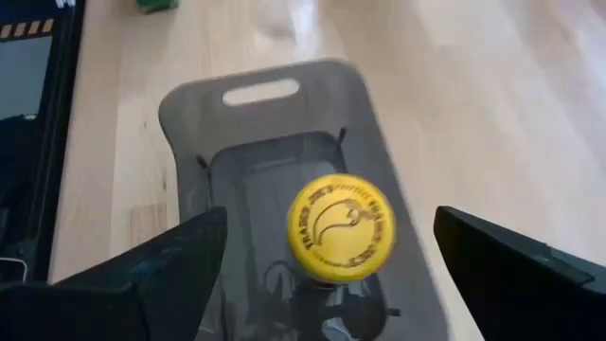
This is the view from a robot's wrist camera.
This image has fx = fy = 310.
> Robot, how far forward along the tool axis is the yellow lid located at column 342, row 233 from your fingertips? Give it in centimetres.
1.9
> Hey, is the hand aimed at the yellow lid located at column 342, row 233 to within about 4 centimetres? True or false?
True.
